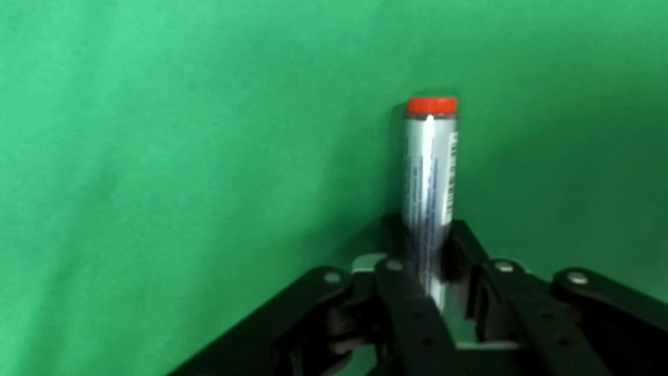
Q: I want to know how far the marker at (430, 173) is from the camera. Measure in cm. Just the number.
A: 14.9
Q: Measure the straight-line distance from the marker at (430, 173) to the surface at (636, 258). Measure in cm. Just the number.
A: 11.5
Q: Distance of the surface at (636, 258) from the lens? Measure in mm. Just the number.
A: 190
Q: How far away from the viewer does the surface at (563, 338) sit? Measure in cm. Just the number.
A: 8.8
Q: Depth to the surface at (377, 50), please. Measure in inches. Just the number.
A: 6.2
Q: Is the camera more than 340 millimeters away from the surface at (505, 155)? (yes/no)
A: no
